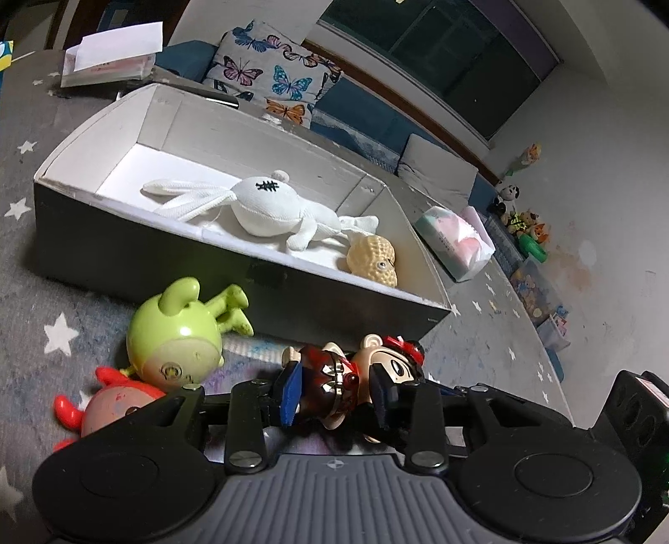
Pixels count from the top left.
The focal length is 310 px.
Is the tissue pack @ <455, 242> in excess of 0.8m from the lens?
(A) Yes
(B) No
B
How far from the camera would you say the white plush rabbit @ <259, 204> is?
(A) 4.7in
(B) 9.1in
B
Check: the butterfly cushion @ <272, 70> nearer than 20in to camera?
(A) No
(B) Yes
A
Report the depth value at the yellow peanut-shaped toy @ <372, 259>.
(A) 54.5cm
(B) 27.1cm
B
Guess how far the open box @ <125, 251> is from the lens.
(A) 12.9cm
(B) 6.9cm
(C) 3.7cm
A
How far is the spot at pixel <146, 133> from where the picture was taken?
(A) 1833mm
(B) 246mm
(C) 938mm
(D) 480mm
B
